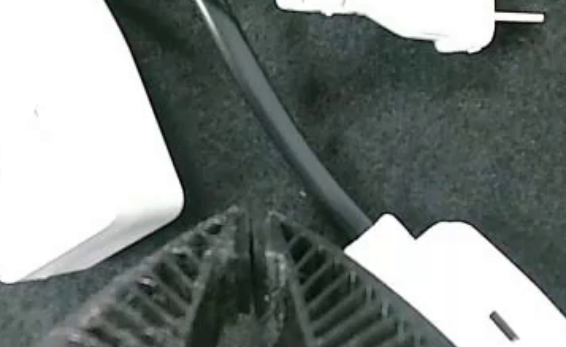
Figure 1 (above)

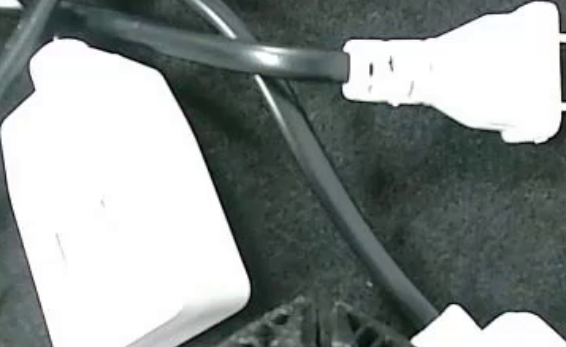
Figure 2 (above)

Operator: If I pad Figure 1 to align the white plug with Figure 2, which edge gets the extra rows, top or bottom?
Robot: top
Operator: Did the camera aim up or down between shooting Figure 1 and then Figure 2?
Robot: up
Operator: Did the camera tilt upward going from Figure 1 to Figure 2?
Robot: yes
